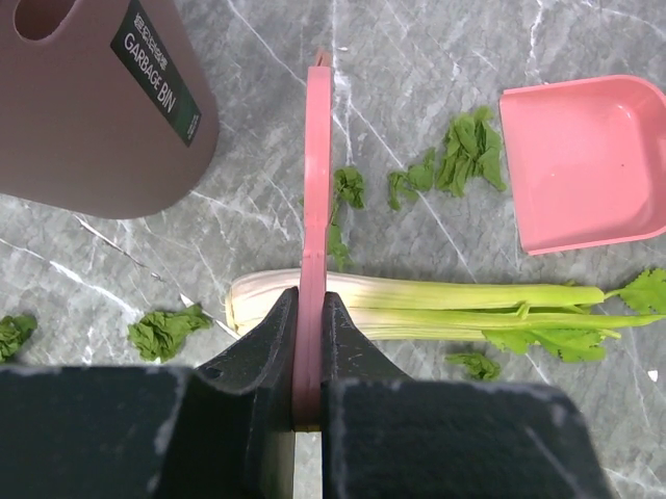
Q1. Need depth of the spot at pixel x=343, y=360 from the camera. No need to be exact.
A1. 8 cm

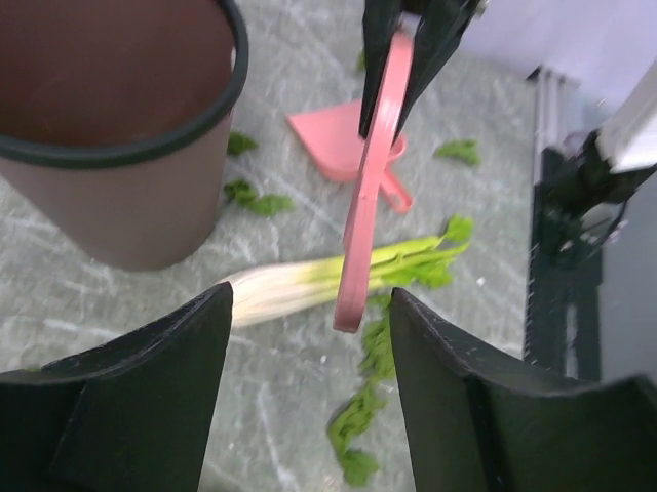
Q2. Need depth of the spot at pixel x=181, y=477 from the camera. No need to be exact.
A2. 10 cm

